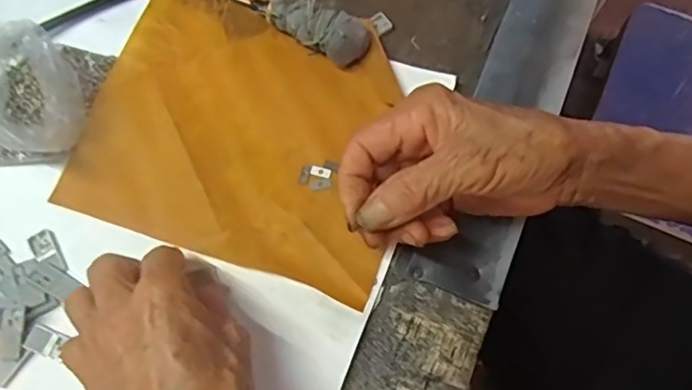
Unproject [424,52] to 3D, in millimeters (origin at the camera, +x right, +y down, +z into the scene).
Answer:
(51, -92, 374)

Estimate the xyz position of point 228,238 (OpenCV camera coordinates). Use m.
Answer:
(-0.066, 0.024, 0.325)

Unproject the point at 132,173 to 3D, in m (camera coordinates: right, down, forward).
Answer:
(-0.128, -0.013, 0.345)

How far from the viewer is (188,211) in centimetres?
33.2

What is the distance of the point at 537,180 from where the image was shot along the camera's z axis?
263 mm

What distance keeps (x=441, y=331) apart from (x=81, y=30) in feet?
0.991

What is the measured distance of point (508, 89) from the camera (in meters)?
0.365

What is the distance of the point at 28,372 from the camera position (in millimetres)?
304

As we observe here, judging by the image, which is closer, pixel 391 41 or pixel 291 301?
pixel 291 301

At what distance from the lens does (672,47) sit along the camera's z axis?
100.6 cm

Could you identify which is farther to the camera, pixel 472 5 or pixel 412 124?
pixel 472 5

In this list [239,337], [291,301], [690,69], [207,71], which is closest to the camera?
[239,337]

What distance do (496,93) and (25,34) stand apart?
0.291 meters

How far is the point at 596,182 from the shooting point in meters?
0.281

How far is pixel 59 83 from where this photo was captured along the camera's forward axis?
32.9 centimetres

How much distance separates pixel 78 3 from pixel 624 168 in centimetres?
36.1

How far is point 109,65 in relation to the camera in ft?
1.208

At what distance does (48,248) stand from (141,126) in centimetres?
8.8

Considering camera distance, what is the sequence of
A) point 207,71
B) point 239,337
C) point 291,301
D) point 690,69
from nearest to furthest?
point 239,337 < point 291,301 < point 207,71 < point 690,69

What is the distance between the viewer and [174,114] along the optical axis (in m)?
0.355

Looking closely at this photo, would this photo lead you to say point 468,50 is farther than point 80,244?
Yes

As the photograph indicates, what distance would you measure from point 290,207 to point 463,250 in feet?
0.329

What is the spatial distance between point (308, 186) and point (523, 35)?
0.169 meters
